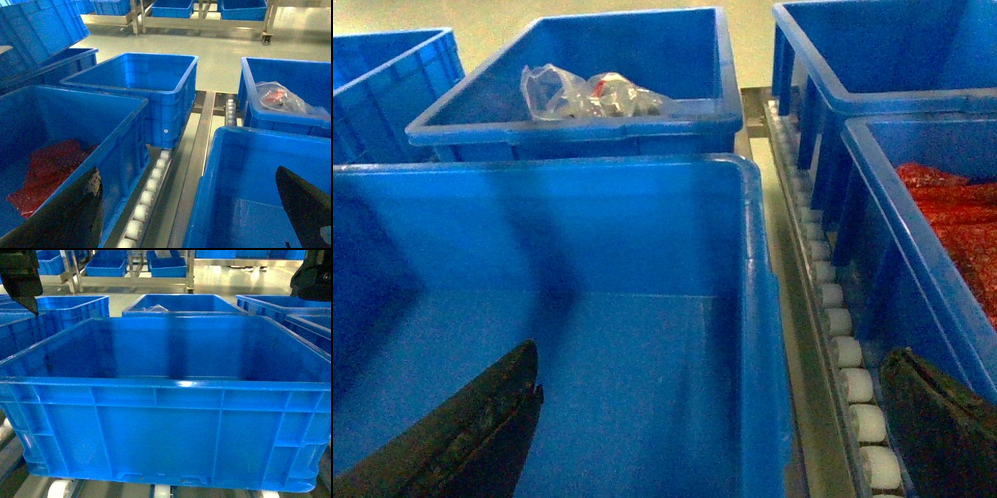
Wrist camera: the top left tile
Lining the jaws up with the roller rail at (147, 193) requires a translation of 56 mm to the left and 280 mm down.
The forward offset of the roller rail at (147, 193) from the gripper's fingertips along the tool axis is 242 mm.
